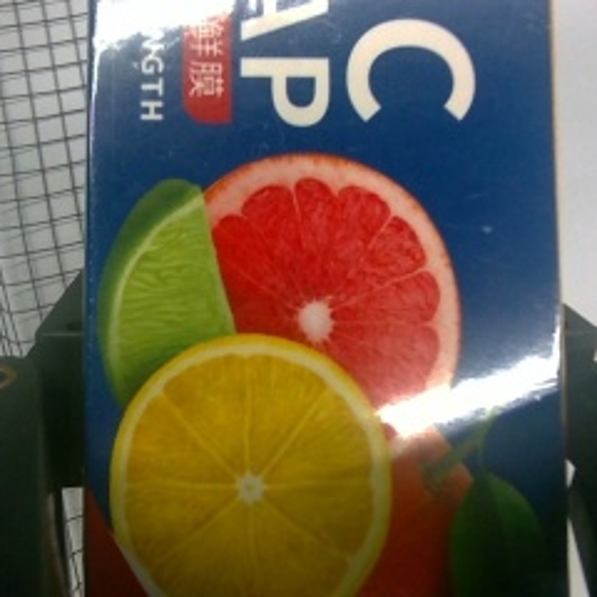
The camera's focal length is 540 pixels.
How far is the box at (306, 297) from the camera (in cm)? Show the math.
True size: about 6.0 cm
Edge pixels: (88, 297), (558, 297)
Apparent size = 558 - 88 = 470 px
Depth = focal length * true size / apparent size = 540 * 6.0 / 470 = 6.9 cm
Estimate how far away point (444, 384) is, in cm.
6.7
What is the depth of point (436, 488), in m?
0.065
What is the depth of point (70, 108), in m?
0.261
